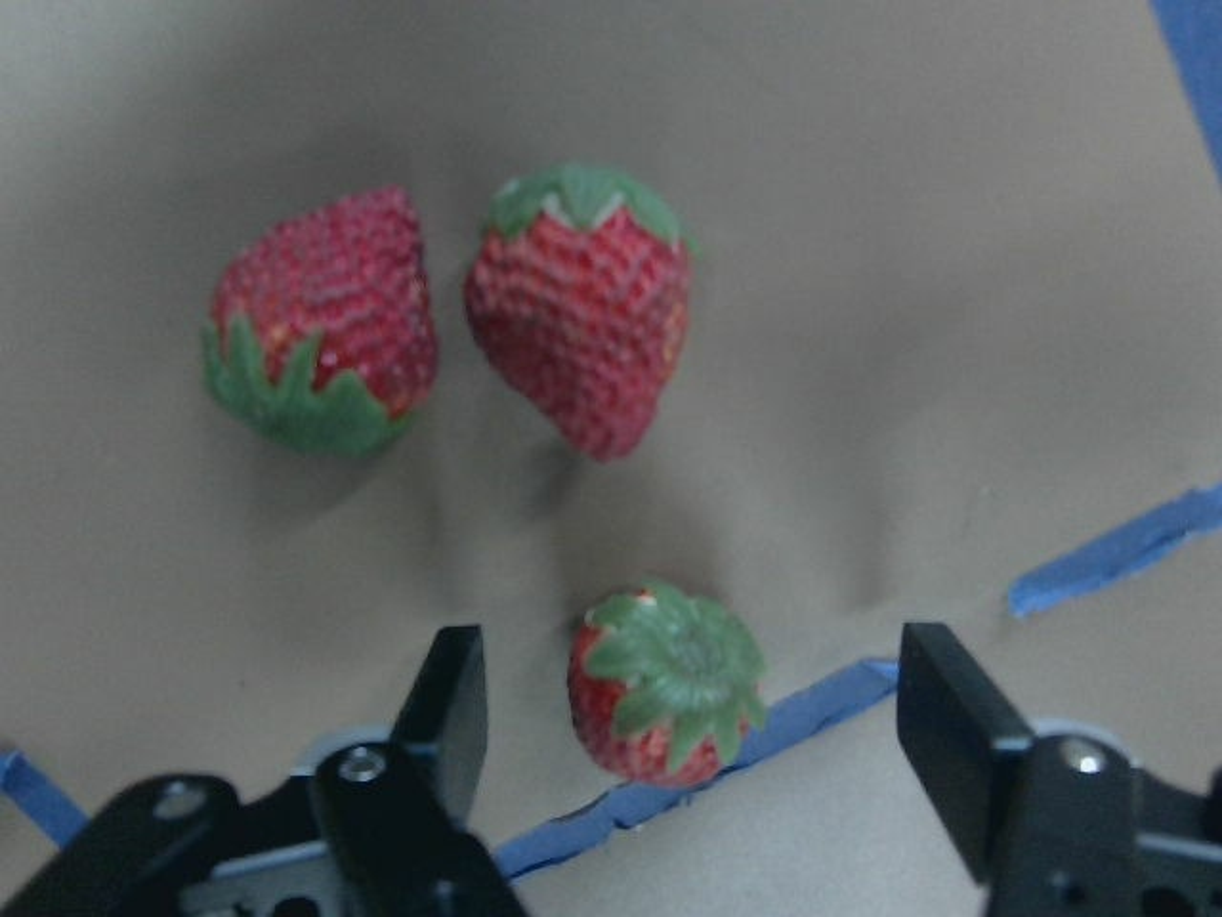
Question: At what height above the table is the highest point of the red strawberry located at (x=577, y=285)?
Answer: 2.9 centimetres.

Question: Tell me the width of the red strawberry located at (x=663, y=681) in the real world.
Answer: 2.9 centimetres.

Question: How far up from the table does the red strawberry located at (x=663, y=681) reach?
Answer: 3.0 centimetres.

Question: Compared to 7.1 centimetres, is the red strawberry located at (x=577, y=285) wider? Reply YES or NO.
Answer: NO.

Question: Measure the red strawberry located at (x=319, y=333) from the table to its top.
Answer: 2.8 centimetres.

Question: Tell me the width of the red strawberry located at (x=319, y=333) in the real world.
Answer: 3.0 centimetres.

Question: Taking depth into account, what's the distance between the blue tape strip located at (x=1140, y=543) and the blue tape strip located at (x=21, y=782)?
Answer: 20.8 centimetres.

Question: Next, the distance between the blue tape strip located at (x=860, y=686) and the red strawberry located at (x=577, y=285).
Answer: 9.5 centimetres.

